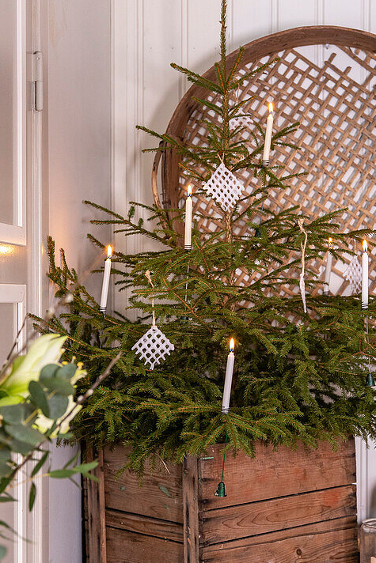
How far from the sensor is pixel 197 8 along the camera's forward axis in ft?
5.60

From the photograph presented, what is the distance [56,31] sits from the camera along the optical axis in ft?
4.31

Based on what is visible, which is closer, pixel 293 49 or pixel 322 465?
pixel 322 465

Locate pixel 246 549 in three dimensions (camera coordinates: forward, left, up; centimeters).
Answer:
(119, -10, -47)

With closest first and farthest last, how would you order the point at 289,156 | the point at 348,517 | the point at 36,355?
the point at 36,355
the point at 348,517
the point at 289,156

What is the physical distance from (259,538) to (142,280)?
511mm

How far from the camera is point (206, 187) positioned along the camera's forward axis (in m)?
1.19

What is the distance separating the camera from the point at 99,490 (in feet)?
4.37

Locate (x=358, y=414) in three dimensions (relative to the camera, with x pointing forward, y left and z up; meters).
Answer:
(1.25, -0.32, -0.25)

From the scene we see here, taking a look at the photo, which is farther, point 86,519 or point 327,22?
point 327,22

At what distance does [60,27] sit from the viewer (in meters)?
1.34

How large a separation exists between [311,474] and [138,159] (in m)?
0.87

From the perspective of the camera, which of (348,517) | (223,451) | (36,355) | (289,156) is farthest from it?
(289,156)

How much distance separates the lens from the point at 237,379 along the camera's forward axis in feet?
4.26

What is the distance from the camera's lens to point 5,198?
107 centimetres

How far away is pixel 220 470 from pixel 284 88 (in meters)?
0.92

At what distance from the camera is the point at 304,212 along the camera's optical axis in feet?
5.25

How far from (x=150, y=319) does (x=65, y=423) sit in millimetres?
1175

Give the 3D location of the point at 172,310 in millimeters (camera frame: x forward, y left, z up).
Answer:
(1150, 25, -49)

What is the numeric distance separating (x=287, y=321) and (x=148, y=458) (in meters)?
0.36

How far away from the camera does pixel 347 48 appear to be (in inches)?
63.9

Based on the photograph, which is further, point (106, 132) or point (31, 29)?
point (106, 132)

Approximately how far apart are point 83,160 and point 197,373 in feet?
1.74
